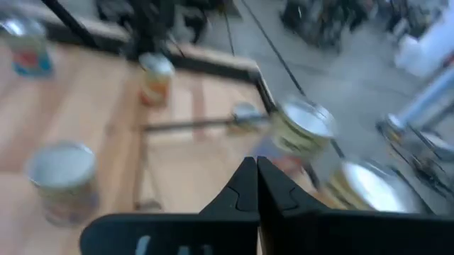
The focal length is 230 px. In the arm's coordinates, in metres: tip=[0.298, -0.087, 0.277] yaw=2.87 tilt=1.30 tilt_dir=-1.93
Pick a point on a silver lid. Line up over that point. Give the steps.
Silver lid: pixel (384, 191)
Where the gripper would land: below the image
Gap right in the image ≈ 0.133 m
Gap up in the image ≈ 0.045 m
Image right, in the arm's axes = (cos(yaw), sin(yaw)) = (cos(2.87), sin(2.87)) = (-0.963, 0.268)
Image up, in the arm's axes = (-sin(yaw), cos(yaw)) = (-0.268, -0.963)
Move = gap right * image right + gap up * image up = 0.133 * (-0.963, 0.268) + 0.045 * (-0.268, -0.963) = (-0.140, -0.008) m
Goal = tip + move = (0.298, -0.087) + (-0.140, -0.008) = (0.158, -0.095) m
Distance to move = sqrt((-0.140)^2 + (-0.008)^2) = 0.140 m
Lined up before the move (within 0.02 m)? 0.140 >= 0.02, so no
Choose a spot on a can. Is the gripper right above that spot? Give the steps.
Can: pixel (60, 166)
Where the gripper would land: below the image
Gap right in the image ≈ -0.164 m
Gap up in the image ≈ 0.112 m
Image right, in the arm's axes = (cos(yaw), sin(yaw)) = (cos(2.87), sin(2.87)) = (-0.963, 0.268)
Image up, in the arm's axes = (-sin(yaw), cos(yaw)) = (-0.268, -0.963)
Move = gap right * image right + gap up * image up = -0.164 * (-0.963, 0.268) + 0.112 * (-0.268, -0.963) = (0.128, -0.152) m
Goal = tip + move = (0.298, -0.087) + (0.128, -0.152) = (0.426, -0.239) m
Distance to move = sqrt(0.128^2 + (-0.152)^2) = 0.199 m
Lined up (within 0.02 m)? 0.199 >= 0.02, so no
